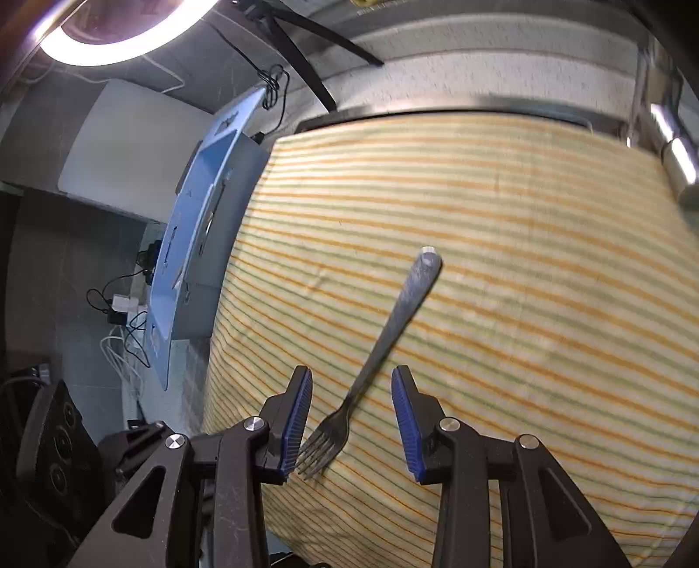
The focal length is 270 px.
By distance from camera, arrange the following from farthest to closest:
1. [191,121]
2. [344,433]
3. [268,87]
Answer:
[191,121] → [268,87] → [344,433]

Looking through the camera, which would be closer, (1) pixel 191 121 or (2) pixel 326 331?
(2) pixel 326 331

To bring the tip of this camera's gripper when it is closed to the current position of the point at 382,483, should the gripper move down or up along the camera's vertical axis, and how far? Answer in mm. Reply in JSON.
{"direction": "down", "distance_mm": 79}

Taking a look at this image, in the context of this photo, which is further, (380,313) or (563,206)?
(380,313)

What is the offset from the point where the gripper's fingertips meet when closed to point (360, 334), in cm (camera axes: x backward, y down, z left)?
(-4.5, -1.7, -0.5)

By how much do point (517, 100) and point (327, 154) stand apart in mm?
186

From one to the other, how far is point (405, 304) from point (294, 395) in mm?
88

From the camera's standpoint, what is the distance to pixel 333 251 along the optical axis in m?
0.20

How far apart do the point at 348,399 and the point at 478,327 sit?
0.09 m

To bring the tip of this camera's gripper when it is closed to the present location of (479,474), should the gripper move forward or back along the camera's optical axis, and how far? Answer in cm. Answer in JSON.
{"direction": "back", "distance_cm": 7.6}

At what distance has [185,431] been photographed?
370 millimetres

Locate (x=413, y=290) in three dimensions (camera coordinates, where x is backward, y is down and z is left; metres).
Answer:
(-0.156, -0.008, -0.037)

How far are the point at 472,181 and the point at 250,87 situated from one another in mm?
484

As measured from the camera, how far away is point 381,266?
0.17m

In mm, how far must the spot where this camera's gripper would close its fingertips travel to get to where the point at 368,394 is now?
41

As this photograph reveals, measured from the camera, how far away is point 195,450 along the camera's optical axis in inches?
2.56

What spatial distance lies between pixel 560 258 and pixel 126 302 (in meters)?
0.89

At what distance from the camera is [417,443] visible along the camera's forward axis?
0.231 ft

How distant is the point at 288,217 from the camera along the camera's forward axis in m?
0.23

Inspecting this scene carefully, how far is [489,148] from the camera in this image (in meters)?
0.14

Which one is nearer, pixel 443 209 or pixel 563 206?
pixel 563 206

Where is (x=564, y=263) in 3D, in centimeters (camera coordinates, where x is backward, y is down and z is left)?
(-10.7, -2.1, -11.0)

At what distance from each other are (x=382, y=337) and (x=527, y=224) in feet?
0.36

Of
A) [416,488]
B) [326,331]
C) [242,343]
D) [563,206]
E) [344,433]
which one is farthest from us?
[242,343]

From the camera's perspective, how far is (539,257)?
0.12 meters

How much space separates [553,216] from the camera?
0.365 feet

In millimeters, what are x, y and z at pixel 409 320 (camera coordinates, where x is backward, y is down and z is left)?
(-156, 10, -34)
